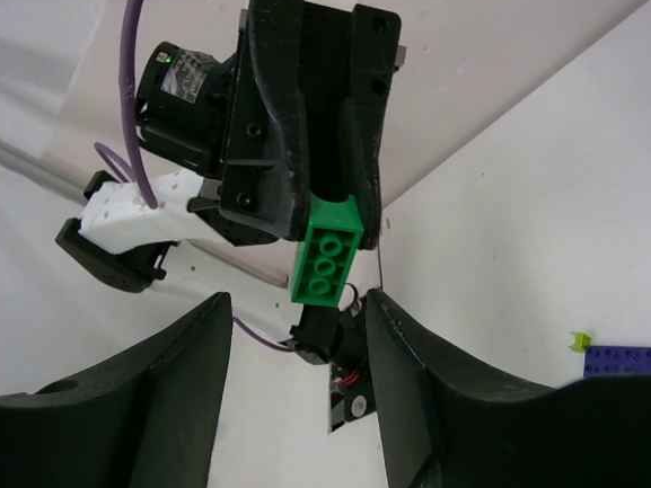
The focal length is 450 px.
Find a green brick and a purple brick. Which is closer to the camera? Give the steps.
Green brick: at (326, 254), depth ≈ 13.3 cm
Purple brick: at (604, 361), depth ≈ 39.9 cm
Comparison: 13.3 < 39.9
Closer to the camera: green brick
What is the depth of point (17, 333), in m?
1.143
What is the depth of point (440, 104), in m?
0.687
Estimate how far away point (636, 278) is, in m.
0.417
